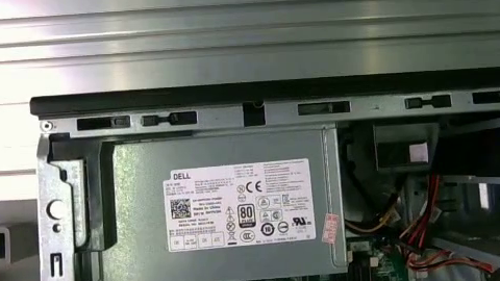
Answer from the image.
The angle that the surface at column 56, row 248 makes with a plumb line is 88°.
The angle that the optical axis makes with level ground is 83°.
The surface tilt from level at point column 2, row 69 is 0°.
